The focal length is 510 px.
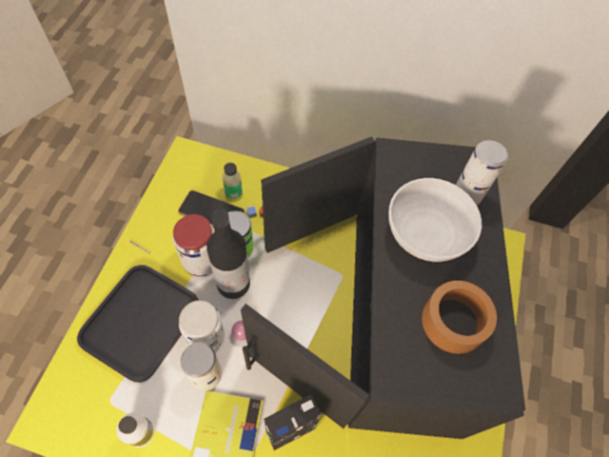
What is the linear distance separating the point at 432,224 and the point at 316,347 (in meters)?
0.376

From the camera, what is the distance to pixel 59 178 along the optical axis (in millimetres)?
2266

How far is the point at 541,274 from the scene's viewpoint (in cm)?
214.0

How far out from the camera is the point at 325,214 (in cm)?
115.8

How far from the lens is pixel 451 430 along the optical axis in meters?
0.924

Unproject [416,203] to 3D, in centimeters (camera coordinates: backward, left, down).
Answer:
(-90.5, -19.9, -4.5)

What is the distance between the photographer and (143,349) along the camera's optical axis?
1.060 metres

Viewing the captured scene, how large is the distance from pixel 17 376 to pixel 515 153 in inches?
71.58

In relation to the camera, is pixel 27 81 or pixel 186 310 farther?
pixel 27 81

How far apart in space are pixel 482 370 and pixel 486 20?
61.1 cm

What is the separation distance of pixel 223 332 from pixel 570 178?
5.149ft

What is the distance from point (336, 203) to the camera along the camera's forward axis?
3.725ft

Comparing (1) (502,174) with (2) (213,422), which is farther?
(1) (502,174)

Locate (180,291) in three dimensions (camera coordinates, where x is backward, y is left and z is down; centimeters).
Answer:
(-112.5, 27.6, 14.0)

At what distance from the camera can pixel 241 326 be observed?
1.053 meters

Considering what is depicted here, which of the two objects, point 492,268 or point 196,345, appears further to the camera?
point 196,345

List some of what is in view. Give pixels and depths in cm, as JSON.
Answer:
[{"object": "can", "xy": [201, 366], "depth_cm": 93.1}, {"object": "bottle", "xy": [232, 183], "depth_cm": 117.8}]

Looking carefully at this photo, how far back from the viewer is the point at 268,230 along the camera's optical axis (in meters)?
1.090
